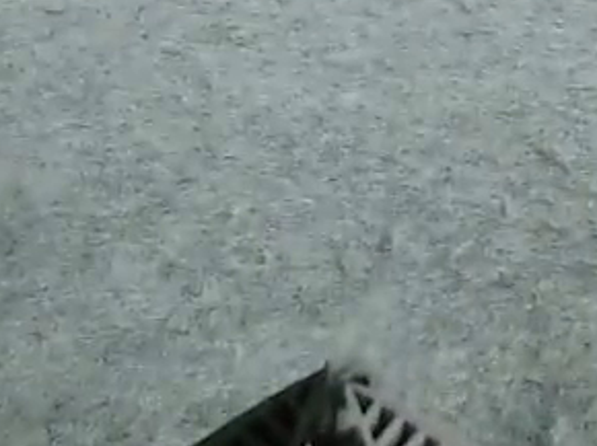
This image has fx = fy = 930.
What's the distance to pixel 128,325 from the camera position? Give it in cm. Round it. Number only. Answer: 27
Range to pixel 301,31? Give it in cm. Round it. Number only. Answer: 40
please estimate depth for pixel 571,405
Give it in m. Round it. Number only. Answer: 0.24
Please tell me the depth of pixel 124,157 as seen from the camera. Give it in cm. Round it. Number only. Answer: 33
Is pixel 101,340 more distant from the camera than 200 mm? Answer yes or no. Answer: Yes.
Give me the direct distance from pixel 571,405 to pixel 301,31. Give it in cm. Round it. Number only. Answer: 22
